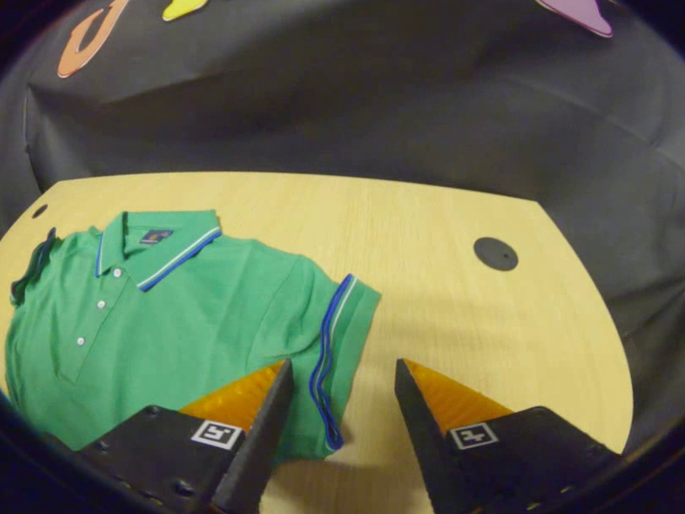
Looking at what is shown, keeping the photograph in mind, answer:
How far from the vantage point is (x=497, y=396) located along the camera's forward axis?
144 millimetres

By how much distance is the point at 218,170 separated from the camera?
0.404 metres

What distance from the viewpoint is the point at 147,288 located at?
0.637 feet

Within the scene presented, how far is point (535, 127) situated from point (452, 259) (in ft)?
0.860

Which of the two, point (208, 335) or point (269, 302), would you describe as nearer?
point (208, 335)

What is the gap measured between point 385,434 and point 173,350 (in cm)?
15.5

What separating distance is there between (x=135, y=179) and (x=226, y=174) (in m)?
0.200

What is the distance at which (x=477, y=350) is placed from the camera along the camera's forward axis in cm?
17.5

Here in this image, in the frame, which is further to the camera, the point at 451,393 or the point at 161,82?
the point at 161,82

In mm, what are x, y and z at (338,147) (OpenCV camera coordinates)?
(-6, -176, 352)

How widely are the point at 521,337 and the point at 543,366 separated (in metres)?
0.037

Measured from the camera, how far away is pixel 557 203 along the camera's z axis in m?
0.329

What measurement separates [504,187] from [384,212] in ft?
0.710

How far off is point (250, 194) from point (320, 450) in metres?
0.320

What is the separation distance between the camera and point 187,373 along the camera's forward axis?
5.60 inches

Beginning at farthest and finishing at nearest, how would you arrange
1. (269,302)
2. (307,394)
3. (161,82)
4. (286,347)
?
(161,82)
(269,302)
(286,347)
(307,394)

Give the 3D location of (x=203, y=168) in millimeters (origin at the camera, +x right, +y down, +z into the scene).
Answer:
(-243, -173, 401)

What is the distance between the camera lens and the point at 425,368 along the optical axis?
128 millimetres

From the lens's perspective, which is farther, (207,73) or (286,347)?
(207,73)

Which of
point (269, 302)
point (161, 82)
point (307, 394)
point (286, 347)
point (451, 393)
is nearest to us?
point (451, 393)

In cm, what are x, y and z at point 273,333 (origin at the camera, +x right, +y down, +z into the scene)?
(-4.9, 6.2, 18.1)

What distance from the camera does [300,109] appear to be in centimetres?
31.1

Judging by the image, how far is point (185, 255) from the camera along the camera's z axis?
0.742 feet
